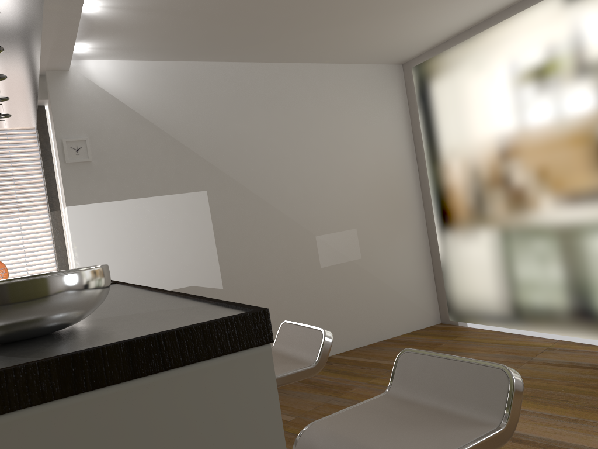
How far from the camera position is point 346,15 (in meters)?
3.90

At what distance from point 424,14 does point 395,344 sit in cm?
290

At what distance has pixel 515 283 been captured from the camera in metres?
4.53

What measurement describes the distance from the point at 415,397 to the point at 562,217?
322cm

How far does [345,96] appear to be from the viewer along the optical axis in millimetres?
5092

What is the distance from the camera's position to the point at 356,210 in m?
5.06

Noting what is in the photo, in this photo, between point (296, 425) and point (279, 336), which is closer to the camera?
point (279, 336)

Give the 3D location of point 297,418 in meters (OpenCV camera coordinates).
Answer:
(-0.01, 1.27, 3.38)

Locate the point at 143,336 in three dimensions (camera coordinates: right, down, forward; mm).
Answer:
(-217, 156, 723)

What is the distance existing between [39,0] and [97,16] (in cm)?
204

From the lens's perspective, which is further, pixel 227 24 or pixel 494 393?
pixel 227 24

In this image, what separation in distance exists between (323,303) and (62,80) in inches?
113

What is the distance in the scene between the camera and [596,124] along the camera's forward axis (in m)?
3.72

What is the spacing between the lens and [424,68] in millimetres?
5149

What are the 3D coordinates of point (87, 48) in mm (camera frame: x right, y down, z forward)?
(-1547, -1282, 3785)

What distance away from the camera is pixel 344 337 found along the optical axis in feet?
16.1

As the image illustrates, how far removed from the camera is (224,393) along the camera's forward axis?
0.77 meters

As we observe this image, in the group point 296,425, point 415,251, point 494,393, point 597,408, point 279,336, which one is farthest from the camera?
point 415,251

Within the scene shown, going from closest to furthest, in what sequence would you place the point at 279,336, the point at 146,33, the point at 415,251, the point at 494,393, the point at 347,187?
the point at 494,393 < the point at 279,336 < the point at 146,33 < the point at 347,187 < the point at 415,251

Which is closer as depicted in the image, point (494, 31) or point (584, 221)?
point (584, 221)

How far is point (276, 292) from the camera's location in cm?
460

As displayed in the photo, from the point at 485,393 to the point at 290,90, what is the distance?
397cm

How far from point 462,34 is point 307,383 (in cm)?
336
